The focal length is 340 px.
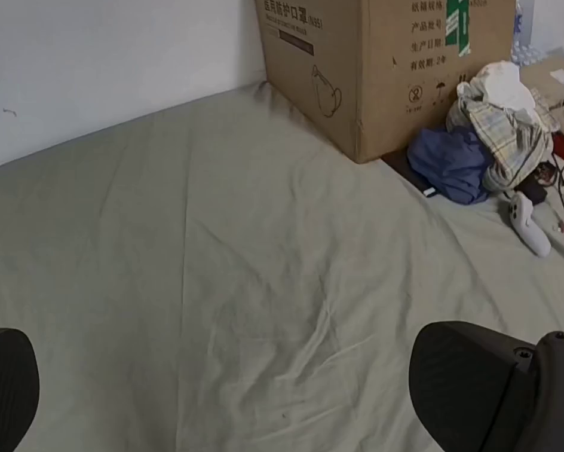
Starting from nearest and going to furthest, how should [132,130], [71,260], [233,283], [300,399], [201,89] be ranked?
[300,399] < [233,283] < [71,260] < [132,130] < [201,89]

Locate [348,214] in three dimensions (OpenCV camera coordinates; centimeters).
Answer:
(12.7, -1.9, 64.8)

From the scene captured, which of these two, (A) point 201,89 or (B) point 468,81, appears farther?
(A) point 201,89

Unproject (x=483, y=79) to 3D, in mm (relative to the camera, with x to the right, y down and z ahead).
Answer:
(466, -298, 636)

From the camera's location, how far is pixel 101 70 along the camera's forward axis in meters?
0.908

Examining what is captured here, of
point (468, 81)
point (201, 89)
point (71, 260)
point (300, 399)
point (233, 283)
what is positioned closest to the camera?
point (300, 399)

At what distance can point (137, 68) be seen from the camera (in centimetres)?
95.6

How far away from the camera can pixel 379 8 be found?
20.48 inches

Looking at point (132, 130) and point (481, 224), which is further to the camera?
point (132, 130)

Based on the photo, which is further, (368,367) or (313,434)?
(368,367)

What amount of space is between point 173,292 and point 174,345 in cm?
10.1

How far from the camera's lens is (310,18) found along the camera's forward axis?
2.261ft

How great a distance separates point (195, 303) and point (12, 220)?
59.0 centimetres

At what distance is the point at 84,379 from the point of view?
433 millimetres

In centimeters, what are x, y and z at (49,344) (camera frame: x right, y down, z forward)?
(-37.8, 22.2, 47.0)

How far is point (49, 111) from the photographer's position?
2.996 ft

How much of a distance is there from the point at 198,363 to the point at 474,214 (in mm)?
555

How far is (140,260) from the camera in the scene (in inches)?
23.55

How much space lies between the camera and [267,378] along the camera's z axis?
1.460 feet

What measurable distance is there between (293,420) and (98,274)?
427 mm

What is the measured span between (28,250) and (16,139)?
0.588 m

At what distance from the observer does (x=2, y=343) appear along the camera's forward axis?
0.065 m

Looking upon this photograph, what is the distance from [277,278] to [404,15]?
0.542 m
